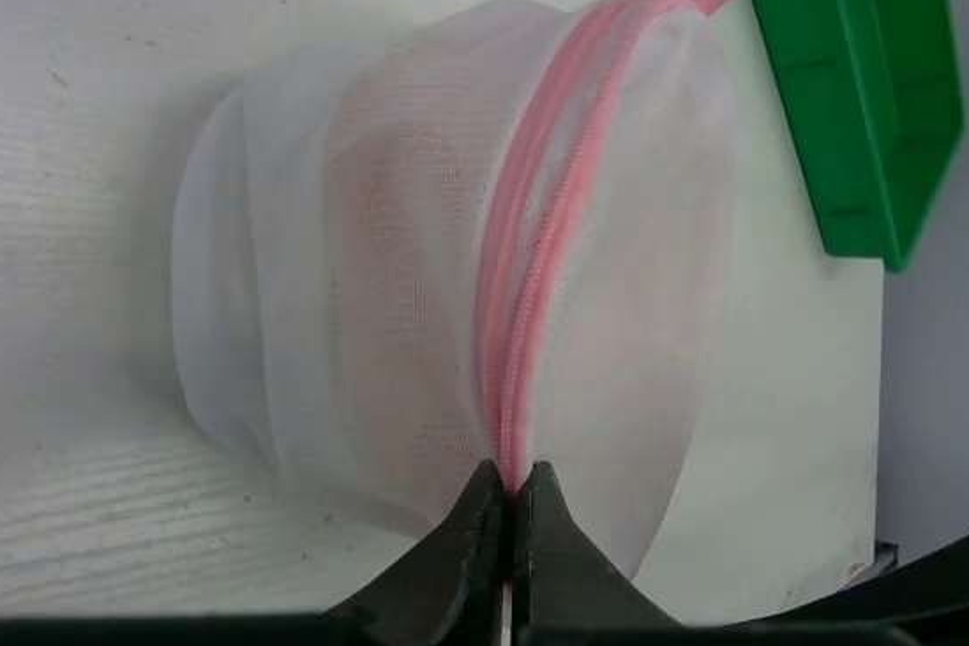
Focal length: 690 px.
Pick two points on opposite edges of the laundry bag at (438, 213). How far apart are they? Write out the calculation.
Actual size ≈ 17.6 cm
Endpoints: (184, 177), (727, 254)
Size in pixels = √((727 − 184)² + (254 − 177)²) = 548 px
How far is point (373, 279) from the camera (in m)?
0.157
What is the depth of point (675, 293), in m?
0.210
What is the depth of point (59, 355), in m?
0.196
